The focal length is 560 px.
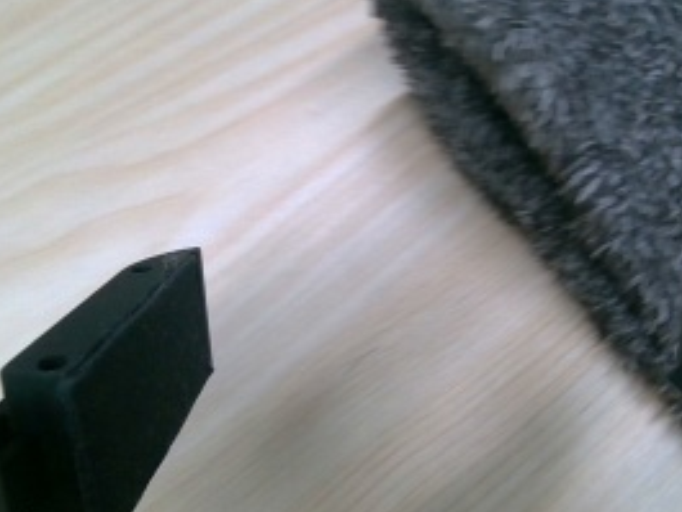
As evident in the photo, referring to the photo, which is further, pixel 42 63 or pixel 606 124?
pixel 42 63

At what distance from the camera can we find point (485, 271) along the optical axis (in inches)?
5.28

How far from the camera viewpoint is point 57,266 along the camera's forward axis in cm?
14.2

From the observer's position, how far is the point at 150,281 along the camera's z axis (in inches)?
3.36

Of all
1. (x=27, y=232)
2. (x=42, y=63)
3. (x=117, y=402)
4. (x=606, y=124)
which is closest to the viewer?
(x=117, y=402)

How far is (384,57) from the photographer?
161mm

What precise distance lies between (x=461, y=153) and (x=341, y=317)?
0.052 metres

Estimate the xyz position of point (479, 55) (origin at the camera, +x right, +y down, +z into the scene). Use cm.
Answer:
(3.1, -4.4, 12.0)

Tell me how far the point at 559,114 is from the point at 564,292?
0.043m

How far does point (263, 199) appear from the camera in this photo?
14.5cm

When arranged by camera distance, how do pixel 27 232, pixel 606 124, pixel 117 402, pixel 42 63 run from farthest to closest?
pixel 42 63 → pixel 27 232 → pixel 606 124 → pixel 117 402

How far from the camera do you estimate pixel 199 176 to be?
149 mm

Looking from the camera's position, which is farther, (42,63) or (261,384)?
(42,63)

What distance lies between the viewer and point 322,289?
0.135 meters

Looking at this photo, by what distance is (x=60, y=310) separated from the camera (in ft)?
0.452

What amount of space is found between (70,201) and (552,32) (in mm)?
124

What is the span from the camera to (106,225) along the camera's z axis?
0.477ft

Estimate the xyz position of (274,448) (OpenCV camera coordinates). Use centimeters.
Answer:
(-1.4, 4.2, 12.2)

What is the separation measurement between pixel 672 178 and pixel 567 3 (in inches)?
1.81

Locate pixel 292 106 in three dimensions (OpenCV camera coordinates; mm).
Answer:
(-13, -41, 156)

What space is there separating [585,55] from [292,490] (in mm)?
114

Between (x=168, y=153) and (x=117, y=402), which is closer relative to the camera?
(x=117, y=402)

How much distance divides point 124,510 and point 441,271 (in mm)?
85
